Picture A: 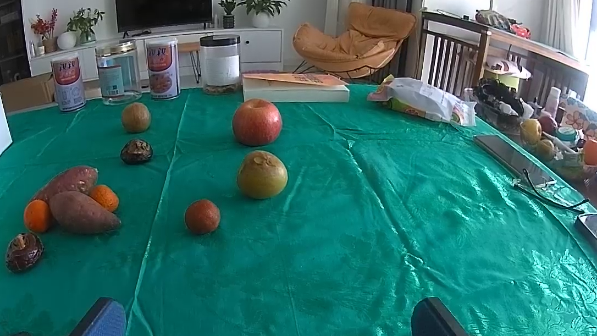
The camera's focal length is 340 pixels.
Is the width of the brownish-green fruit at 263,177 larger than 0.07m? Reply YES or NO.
NO
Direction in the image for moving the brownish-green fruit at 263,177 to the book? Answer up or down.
up
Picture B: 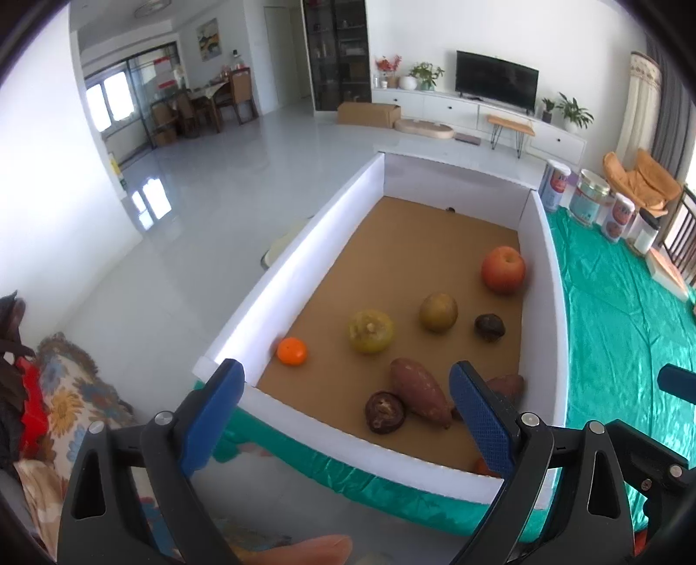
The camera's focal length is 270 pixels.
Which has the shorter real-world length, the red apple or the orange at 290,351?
the orange
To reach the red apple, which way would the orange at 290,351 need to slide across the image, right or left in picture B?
right
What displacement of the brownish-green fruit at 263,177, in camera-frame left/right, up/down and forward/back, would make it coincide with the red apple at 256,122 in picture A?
0.009m to the left, 0.078m up, 0.096m forward
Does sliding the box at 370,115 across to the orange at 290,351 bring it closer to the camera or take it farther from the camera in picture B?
closer
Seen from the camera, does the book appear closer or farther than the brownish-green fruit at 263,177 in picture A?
farther
